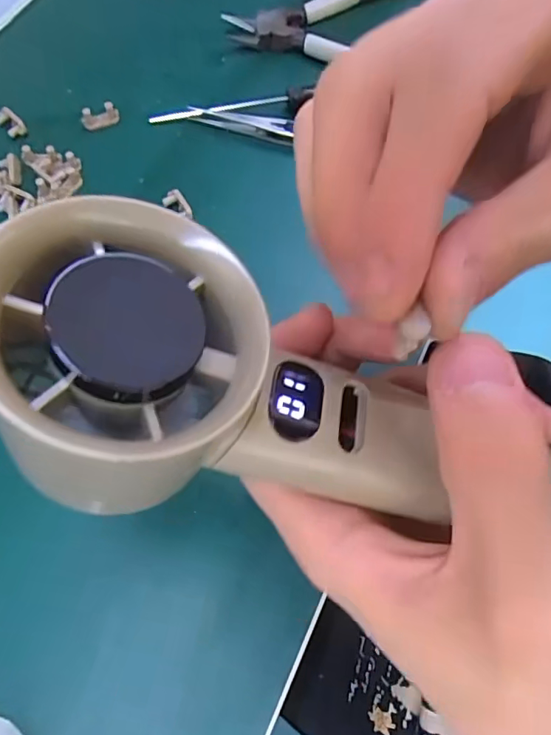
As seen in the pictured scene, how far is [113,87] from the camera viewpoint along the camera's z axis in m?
0.301

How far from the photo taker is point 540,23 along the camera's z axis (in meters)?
0.104

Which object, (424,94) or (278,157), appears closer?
(424,94)

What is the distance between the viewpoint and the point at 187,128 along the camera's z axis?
0.291 metres

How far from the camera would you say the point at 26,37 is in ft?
1.021

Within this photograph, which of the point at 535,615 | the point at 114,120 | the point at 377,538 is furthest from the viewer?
the point at 114,120

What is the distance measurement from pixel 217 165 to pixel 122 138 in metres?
0.053

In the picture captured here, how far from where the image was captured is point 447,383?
110 millimetres

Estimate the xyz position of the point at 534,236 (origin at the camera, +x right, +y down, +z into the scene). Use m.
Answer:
(0.059, -0.029, 0.118)

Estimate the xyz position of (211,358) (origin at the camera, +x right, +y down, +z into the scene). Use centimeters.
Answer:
(-1.4, -0.2, 11.1)

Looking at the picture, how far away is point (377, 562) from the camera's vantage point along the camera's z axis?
11.8 centimetres

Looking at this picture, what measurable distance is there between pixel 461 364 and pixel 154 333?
6.5 centimetres

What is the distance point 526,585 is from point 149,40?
1.146 feet

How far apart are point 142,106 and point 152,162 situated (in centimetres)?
3.0

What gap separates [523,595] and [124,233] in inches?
4.45

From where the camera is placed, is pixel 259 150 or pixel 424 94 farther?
pixel 259 150

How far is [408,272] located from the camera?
10.0 cm

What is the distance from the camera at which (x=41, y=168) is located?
267mm

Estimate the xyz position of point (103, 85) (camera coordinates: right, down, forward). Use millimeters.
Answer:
(-97, -157, 303)

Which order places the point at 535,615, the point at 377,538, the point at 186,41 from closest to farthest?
1. the point at 535,615
2. the point at 377,538
3. the point at 186,41

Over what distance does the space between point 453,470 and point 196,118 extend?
255 millimetres

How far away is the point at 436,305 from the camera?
4.18 inches

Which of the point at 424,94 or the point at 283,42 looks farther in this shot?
the point at 283,42
